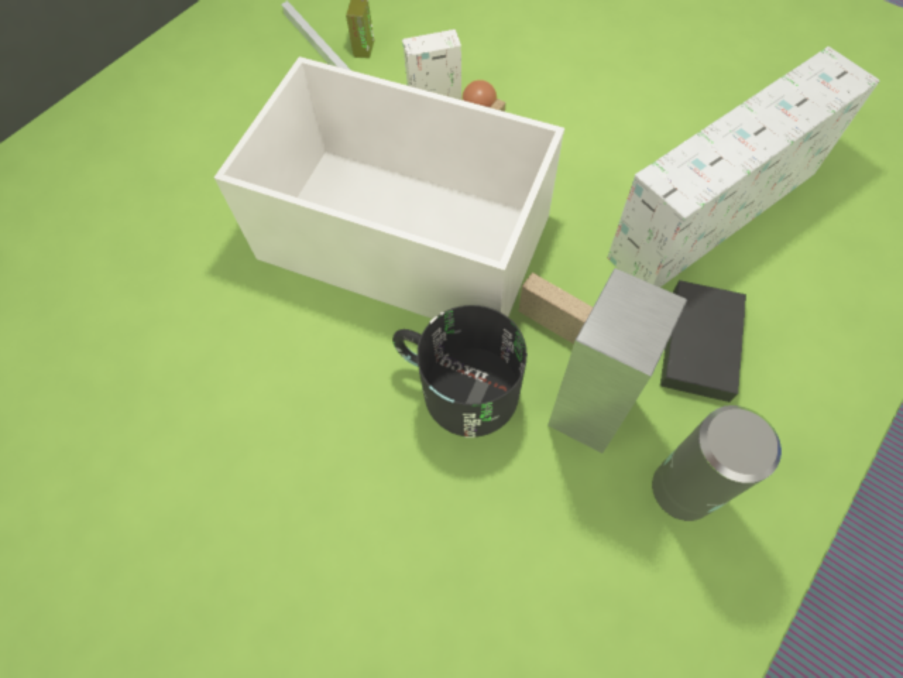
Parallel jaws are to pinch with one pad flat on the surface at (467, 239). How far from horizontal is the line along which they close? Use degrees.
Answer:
90
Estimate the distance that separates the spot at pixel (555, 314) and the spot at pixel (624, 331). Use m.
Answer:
0.164
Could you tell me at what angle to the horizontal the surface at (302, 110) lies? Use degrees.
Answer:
90
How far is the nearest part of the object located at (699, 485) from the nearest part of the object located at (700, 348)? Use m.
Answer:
0.063
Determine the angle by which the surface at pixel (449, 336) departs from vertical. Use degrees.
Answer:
1
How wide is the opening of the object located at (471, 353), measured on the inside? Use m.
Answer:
0.086
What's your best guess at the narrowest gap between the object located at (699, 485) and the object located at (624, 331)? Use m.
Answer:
0.045
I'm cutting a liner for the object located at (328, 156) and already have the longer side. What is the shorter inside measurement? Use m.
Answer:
0.145
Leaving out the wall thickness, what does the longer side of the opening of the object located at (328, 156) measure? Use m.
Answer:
0.251
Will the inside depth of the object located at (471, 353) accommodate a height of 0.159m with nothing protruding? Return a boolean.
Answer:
False
